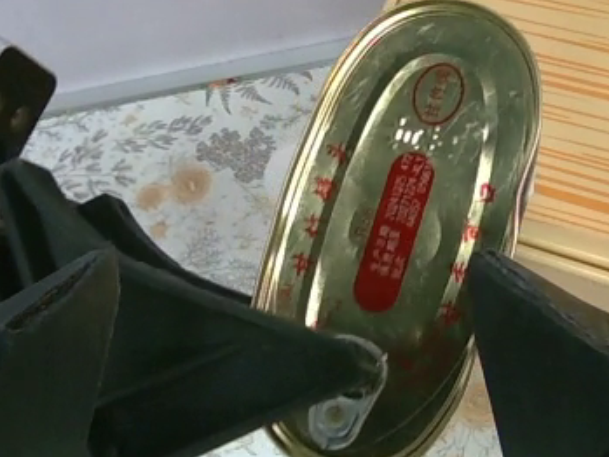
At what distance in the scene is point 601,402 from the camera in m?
0.09

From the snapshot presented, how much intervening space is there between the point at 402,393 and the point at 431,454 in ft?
1.16

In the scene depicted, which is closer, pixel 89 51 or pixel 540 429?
pixel 540 429

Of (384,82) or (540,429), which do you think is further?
(384,82)

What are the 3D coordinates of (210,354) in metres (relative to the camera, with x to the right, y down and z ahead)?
(-0.028, 0.037, 0.206)

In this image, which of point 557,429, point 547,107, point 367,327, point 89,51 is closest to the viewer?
point 557,429

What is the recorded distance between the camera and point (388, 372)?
0.21m

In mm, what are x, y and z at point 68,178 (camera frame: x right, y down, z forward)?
(-243, -52, 698)

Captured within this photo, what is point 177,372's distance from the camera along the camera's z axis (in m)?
0.20

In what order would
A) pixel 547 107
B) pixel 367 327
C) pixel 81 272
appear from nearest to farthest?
pixel 81 272 → pixel 367 327 → pixel 547 107

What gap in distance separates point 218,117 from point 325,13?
0.15 metres

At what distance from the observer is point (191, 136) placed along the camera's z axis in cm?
68.3

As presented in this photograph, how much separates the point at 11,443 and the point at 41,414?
1.1cm

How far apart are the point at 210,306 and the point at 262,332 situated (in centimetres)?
1.8

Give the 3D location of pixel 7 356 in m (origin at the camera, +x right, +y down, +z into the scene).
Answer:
(-0.040, 0.017, 0.093)

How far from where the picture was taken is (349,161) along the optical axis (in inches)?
8.74

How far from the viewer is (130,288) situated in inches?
7.90

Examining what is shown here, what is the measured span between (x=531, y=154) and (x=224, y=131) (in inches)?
19.84

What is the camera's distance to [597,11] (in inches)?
11.55

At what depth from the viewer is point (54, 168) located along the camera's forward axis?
70.6 cm

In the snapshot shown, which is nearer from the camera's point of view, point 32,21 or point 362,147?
point 362,147

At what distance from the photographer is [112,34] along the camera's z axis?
2.151ft

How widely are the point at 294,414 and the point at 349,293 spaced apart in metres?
0.04
